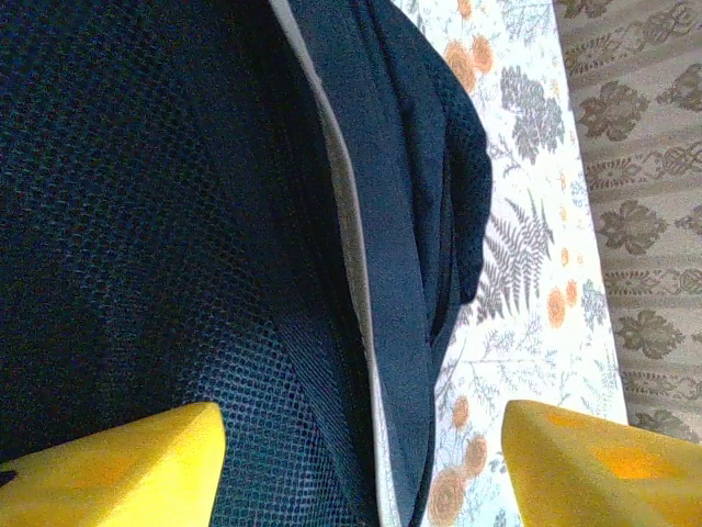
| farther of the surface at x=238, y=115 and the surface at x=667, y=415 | the surface at x=667, y=415 |
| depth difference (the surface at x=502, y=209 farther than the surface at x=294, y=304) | 240 mm |
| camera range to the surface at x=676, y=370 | 529 mm |
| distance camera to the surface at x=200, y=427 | 82 mm |
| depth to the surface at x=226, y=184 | 100 mm |
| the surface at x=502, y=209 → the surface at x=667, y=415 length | 426 mm |
